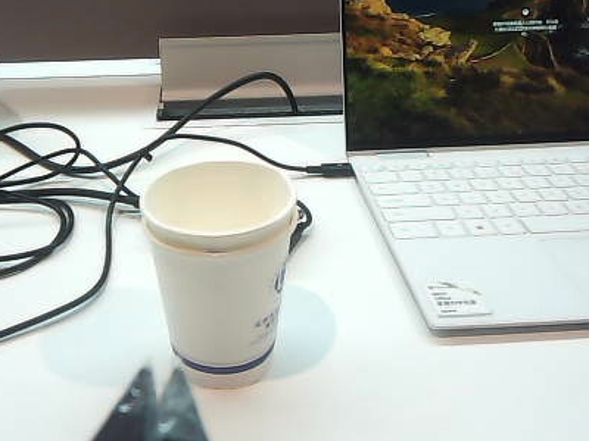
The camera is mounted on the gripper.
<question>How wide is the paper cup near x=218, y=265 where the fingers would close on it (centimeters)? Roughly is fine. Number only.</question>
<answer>6</answer>
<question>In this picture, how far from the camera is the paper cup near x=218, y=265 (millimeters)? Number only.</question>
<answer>287</answer>
